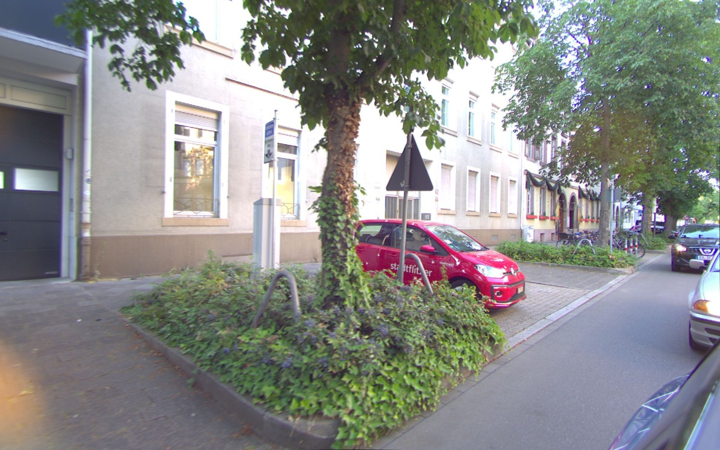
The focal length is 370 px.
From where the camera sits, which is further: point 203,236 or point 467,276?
point 203,236

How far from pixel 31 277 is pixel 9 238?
0.76m

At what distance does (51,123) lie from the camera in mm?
7096

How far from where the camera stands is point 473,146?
17927mm

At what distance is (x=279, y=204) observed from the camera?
270 inches

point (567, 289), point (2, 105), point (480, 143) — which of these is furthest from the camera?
point (480, 143)

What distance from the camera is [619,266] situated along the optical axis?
11359mm

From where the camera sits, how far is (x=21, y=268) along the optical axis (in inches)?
269

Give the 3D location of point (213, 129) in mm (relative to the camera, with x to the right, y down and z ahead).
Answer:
(-3398, -2108, 8913)

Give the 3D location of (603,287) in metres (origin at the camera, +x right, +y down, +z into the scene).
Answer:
(5.92, 1.53, 8.88)

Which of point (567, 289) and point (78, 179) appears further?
point (567, 289)

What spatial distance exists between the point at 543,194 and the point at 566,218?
6088mm

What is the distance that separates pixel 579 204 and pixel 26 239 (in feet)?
119

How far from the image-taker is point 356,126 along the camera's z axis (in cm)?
374

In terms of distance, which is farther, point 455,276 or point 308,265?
point 308,265

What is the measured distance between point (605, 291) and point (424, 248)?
4950mm

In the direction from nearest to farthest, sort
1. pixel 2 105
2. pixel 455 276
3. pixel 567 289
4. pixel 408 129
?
pixel 408 129, pixel 455 276, pixel 2 105, pixel 567 289

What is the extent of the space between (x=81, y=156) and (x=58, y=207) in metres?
1.16

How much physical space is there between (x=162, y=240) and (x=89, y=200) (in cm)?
152

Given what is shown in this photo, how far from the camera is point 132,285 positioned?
6.74 m

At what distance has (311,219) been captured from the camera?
10.8 m

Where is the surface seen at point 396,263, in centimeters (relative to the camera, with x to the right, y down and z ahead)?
(73, 75, 669)

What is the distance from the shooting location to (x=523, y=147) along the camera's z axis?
22.6 metres
